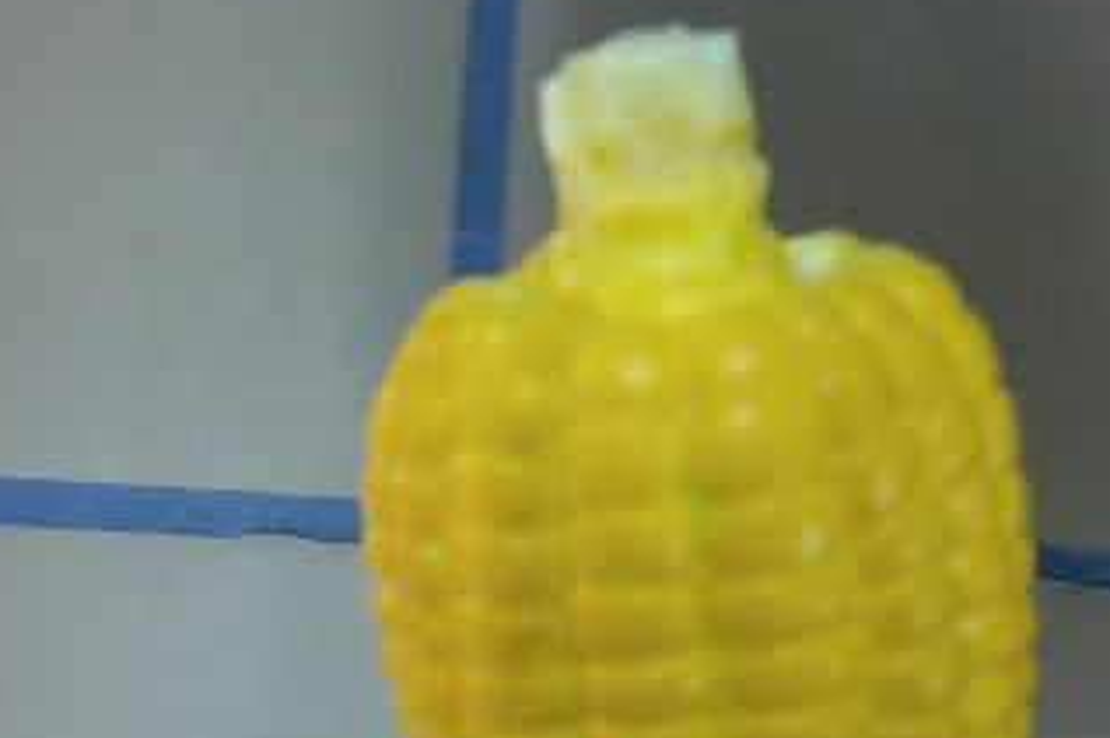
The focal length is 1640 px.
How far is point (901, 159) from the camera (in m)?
0.329
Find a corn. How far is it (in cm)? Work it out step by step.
Position in the image: (698, 498)
Opposite edges: (376, 605), (1031, 605)
Size in the image = 1031 − 376 = 655 px
True size ≈ 5.1 cm
Distance from the camera = focal length × true size ÷ size in the image = 1640 × 5.1 ÷ 655 = 12.8 cm
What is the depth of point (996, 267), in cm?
33.2
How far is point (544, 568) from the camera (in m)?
0.119
